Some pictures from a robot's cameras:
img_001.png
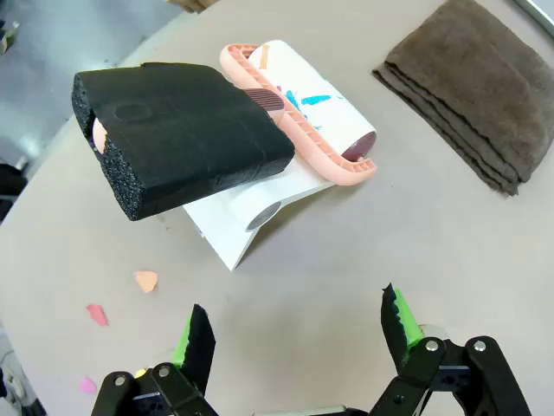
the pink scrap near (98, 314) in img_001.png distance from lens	26 cm.
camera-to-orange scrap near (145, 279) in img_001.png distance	26 cm.
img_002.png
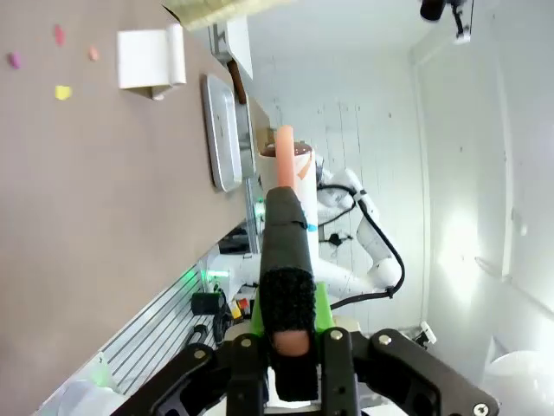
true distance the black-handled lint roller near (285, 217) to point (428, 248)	457 cm.
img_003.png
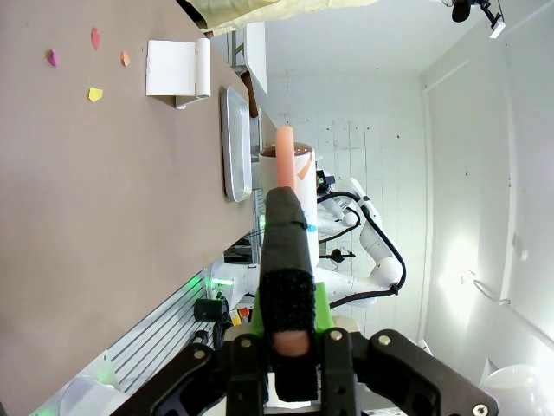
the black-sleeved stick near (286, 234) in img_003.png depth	13 cm.
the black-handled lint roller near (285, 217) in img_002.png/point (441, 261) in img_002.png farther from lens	Point (441, 261) in img_002.png.
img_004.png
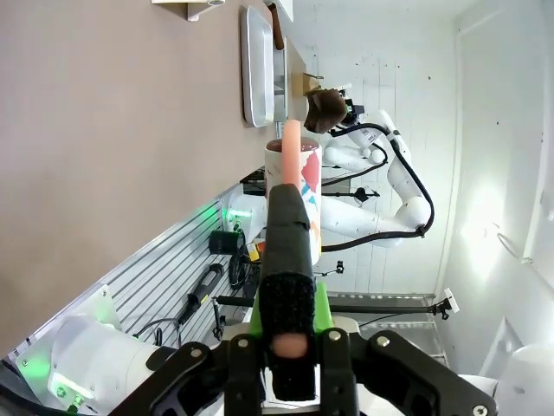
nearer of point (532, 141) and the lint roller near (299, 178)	The lint roller near (299, 178).
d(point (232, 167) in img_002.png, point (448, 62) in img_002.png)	301 cm.
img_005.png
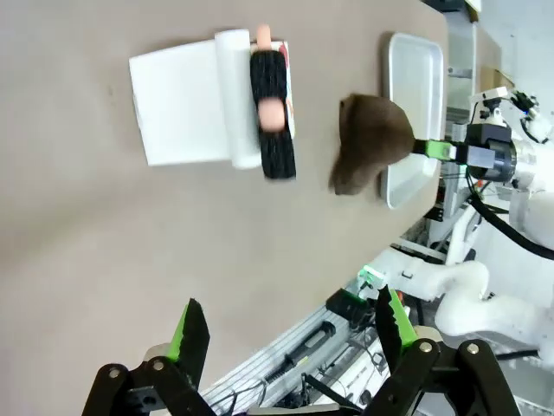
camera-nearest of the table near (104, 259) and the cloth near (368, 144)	The table.
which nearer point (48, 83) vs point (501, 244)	Point (48, 83).
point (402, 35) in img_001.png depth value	25 cm.
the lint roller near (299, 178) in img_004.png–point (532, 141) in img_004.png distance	279 cm.
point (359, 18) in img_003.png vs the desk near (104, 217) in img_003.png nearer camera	The desk near (104, 217) in img_003.png.
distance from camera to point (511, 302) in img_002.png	209 cm.
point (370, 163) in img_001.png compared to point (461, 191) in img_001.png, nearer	Point (370, 163) in img_001.png.
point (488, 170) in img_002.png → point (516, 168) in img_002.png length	44 cm.
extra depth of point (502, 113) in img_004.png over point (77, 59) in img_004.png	219 cm.
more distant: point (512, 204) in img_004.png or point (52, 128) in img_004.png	Point (512, 204) in img_004.png.
